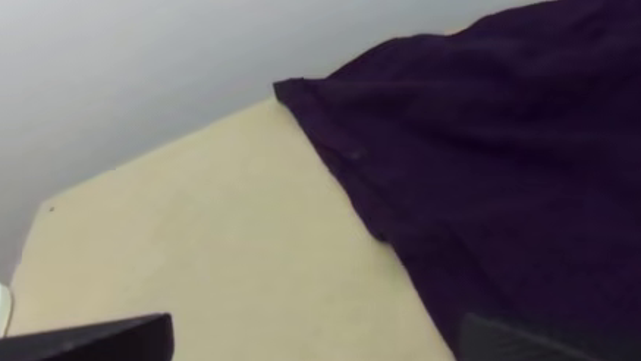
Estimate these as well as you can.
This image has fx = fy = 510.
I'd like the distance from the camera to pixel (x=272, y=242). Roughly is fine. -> Approx. 0.31 m
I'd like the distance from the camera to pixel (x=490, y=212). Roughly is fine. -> Approx. 0.26 m
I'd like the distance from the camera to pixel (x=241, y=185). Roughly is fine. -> Approx. 0.38 m
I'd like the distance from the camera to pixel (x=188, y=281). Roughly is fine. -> Approx. 0.31 m
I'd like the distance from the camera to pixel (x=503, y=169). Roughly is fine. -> Approx. 0.28 m
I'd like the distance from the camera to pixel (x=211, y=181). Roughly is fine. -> Approx. 0.40 m
